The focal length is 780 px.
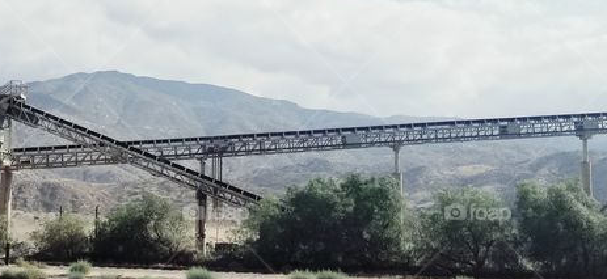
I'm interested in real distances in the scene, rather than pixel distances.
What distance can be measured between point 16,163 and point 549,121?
3336cm

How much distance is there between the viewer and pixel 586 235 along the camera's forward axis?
3756 cm

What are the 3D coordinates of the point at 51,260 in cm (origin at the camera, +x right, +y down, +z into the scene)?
(-1337, 647, 4037)

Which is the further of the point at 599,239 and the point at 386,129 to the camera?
the point at 386,129

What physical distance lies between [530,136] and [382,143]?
30.9 ft

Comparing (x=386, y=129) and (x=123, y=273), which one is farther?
(x=386, y=129)

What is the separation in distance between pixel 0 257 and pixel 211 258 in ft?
37.1

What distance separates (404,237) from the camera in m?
39.8

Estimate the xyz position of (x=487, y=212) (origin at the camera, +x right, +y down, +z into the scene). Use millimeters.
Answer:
(8662, 3501, 39331)

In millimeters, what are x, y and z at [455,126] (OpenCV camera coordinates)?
(9156, -832, 49705)

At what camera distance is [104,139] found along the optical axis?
4581 cm

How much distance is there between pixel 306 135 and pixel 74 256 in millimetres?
15823

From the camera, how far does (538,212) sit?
38.5 meters

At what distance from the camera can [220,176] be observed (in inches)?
1988

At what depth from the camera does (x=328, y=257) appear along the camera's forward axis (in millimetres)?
39355

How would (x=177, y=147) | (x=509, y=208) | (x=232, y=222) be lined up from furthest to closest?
(x=232, y=222) > (x=177, y=147) > (x=509, y=208)

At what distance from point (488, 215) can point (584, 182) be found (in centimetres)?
1394

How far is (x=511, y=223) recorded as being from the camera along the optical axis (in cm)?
3926

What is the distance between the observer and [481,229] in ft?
127

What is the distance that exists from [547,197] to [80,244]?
23977mm

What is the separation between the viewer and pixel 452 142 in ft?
163

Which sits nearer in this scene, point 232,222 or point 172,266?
point 172,266

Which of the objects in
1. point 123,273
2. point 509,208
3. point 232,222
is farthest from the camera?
point 232,222
